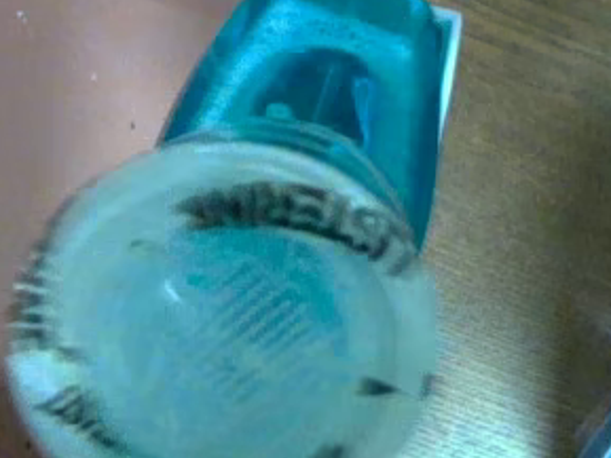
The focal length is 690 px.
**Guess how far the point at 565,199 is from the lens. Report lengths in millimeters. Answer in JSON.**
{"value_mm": 220}

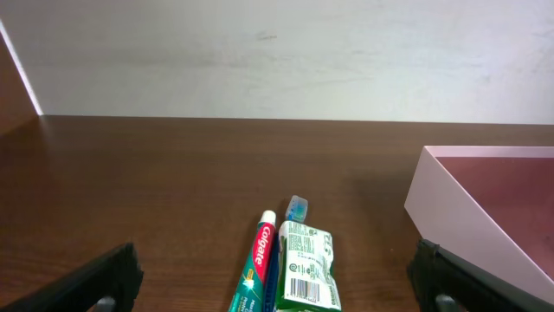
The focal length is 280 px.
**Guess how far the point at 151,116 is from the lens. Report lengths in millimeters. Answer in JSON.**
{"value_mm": 629}

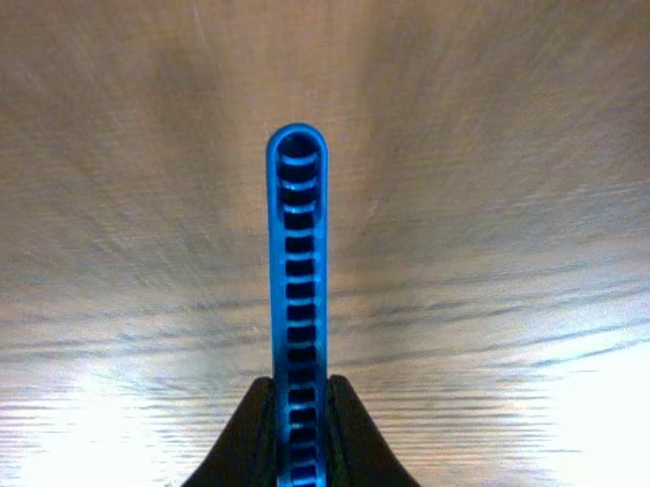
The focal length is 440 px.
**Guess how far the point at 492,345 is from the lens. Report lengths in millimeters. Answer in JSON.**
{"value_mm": 121}

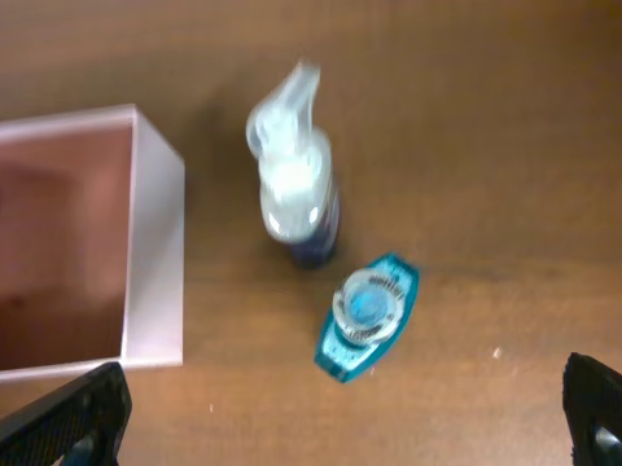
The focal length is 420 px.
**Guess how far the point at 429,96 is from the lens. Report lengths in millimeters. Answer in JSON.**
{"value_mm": 407}

